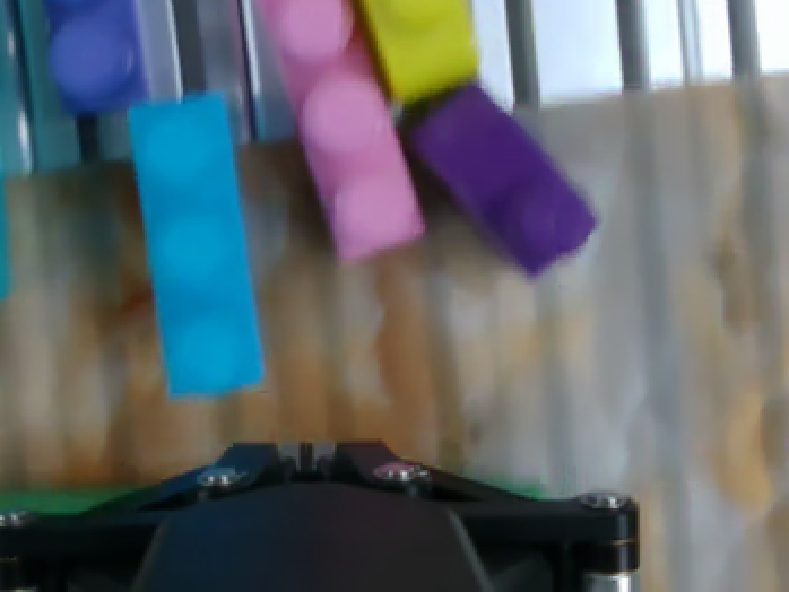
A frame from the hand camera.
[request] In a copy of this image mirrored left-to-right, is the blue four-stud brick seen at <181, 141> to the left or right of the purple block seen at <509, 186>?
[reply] right
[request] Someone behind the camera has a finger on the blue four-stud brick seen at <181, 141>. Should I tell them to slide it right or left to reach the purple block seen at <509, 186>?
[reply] right
